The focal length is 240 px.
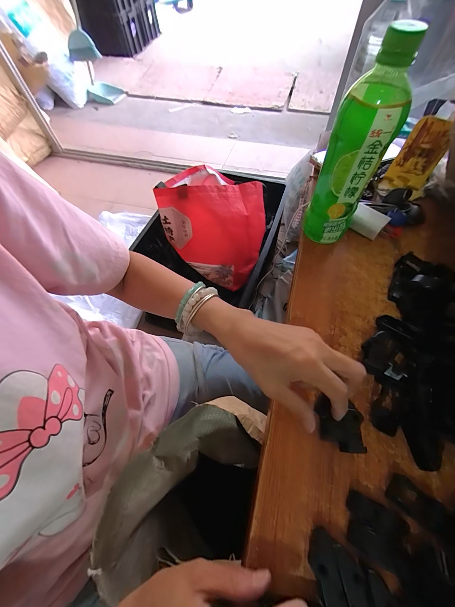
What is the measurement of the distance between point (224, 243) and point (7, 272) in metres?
0.499

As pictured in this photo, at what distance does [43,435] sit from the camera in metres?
0.169

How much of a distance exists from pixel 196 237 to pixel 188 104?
78.46 inches

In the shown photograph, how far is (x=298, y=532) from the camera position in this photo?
0.202 metres

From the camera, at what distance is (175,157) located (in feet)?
5.347

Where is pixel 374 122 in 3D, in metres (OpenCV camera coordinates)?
(0.134, -0.165, 0.218)

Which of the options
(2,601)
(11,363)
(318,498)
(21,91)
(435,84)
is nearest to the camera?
(11,363)

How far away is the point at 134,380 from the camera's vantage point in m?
0.332

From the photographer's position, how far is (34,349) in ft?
0.579

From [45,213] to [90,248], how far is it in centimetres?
4.8

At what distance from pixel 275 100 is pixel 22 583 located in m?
2.583

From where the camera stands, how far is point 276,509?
0.210 metres

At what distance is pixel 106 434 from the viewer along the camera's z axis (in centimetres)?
27.5

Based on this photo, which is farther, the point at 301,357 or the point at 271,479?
the point at 271,479

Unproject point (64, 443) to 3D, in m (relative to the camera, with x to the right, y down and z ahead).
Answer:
(-0.126, 0.108, 0.184)

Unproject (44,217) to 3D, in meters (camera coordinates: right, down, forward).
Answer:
(-0.155, -0.073, 0.202)

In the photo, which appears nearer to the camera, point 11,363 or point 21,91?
point 11,363

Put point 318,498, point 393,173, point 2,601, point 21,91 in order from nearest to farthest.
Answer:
1. point 318,498
2. point 2,601
3. point 393,173
4. point 21,91

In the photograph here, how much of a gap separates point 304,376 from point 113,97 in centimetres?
281.9

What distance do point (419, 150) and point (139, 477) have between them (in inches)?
24.28

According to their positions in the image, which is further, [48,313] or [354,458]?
[354,458]

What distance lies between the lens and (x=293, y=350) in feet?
0.649

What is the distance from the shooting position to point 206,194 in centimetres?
56.4
